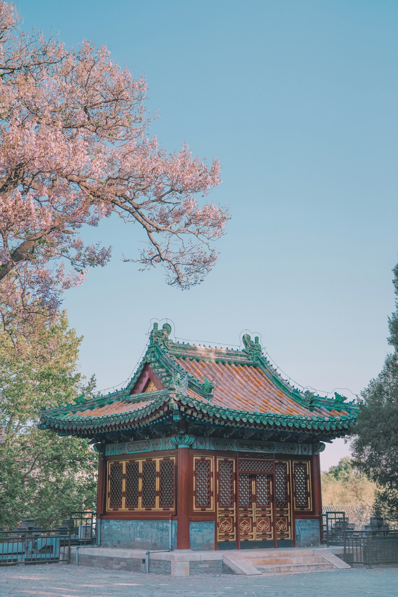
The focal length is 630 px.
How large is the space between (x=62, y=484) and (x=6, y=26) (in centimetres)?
2357

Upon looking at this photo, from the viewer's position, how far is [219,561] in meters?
16.5

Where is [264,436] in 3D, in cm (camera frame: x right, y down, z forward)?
(197, 411, 1873)

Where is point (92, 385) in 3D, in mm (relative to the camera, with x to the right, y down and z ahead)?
(-6001, 4861, 35156)

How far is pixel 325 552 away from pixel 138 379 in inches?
303

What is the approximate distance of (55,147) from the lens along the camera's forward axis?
14000 millimetres

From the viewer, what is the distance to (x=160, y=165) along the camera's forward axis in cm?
1702

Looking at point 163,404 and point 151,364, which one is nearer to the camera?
point 163,404

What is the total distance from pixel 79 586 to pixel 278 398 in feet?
29.9

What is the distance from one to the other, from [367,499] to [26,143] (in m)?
60.0

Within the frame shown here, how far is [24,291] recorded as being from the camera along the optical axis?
52.5 feet

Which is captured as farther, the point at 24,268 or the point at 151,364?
the point at 151,364

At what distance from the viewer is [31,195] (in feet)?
47.2

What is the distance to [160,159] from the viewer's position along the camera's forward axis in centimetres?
1730

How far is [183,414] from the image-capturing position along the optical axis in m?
16.5

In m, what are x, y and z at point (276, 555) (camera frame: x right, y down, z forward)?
(2.16, 7.22, 17.58)

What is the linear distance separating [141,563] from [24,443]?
1743 centimetres

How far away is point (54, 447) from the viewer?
3195cm

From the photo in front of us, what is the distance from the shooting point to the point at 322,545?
771 inches

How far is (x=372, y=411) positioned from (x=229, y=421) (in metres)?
4.19
